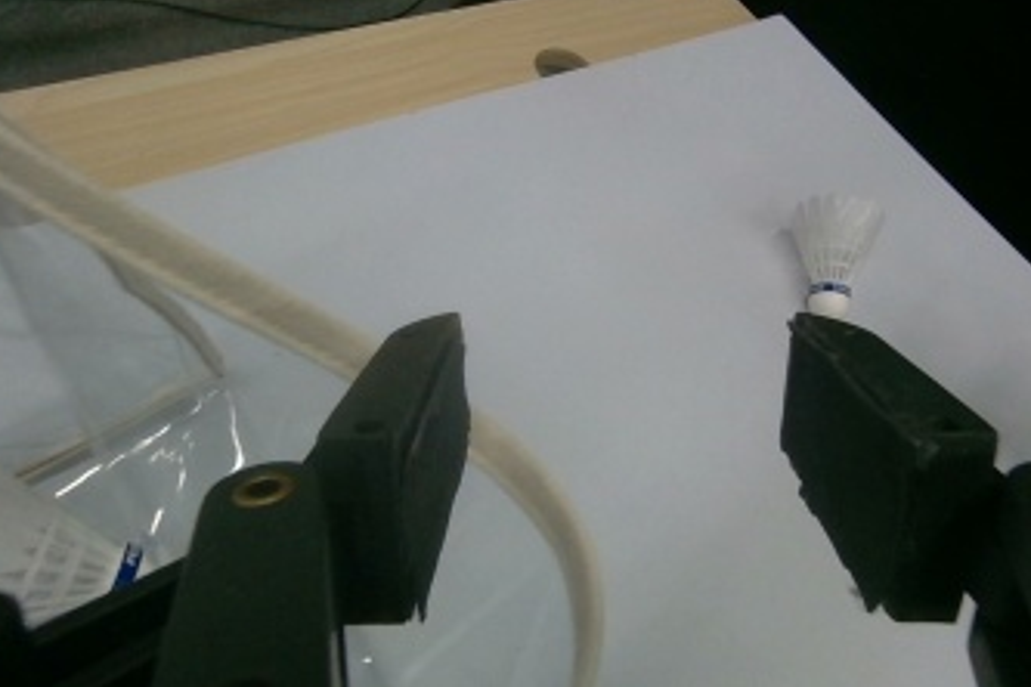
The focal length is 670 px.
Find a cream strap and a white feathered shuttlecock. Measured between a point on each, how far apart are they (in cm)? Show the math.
Cream strap: at (147, 249), depth ~ 12.6 cm
White feathered shuttlecock: at (837, 221), depth ~ 44.0 cm
Gap in the image plane ~ 26.5 cm
Depth gap = 44.0 - 12.6 = 31.4 cm
Distance = sqrt(gap in the image plane**2 + depth gap**2) = sqrt(26.5**2 + 31.4**2) = 41.1 cm
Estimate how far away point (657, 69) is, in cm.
53.1
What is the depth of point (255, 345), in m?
0.33
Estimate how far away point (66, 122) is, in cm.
36.9
